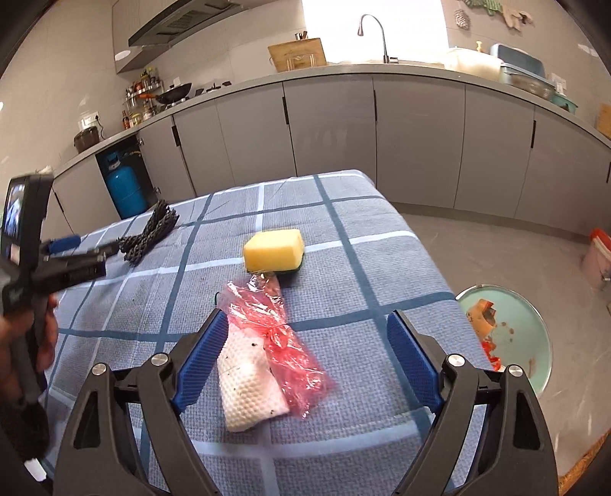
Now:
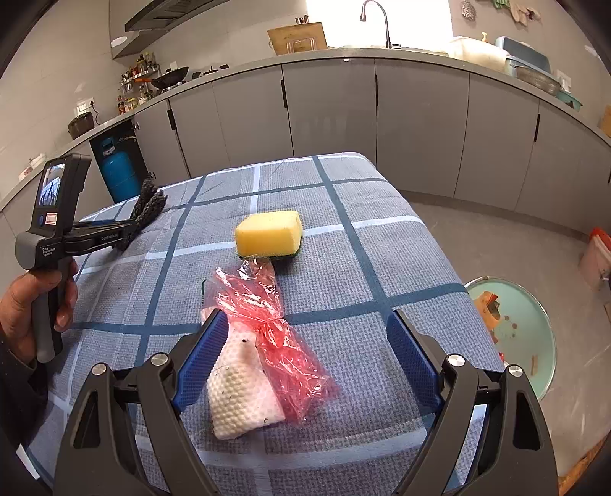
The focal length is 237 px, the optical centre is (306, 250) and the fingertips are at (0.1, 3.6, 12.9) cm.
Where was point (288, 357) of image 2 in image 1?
[291, 357]
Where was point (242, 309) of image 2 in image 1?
[251, 317]
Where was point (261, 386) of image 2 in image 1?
[268, 383]
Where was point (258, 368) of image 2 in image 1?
[265, 368]
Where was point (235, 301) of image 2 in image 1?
[245, 310]
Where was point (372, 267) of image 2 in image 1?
[367, 279]
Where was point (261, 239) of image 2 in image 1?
[266, 256]
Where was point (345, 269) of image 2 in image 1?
[343, 281]
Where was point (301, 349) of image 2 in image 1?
[303, 350]
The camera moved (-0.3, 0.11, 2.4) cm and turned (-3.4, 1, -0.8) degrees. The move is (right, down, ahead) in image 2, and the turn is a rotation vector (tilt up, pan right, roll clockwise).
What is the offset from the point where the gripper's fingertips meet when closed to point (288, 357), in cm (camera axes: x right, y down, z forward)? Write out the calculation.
Same point in image 1: (291, 357)
Lens distortion: too large to triangulate
Depth by eye: about 11.6 cm
Right of the camera: about -0.9 cm
Down from the camera: about 5.7 cm
Offset = (right, down, depth) - fingertips = (-0.9, 5.7, 11.6) - (0.1, 3.6, 12.9) = (-1.0, 2.1, -1.3) cm
Between the fingers? maybe
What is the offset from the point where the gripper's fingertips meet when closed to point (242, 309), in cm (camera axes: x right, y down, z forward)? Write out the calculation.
Same point in image 1: (251, 317)
Lens distortion: small
Corrected for the turn = (251, 317) rotated by (3.4, -1, 0.8) degrees = (247, 302)
Disparity in y = 302 - 309 = -7 px, too small to triangulate
Depth by eye: about 14.6 cm
Right of the camera: about -4.1 cm
Down from the camera: about 3.8 cm
Offset = (right, down, depth) - fingertips = (-4.1, 3.8, 14.6) - (0.1, 3.6, 12.9) = (-4.2, 0.2, 1.7) cm
Between the fingers? no
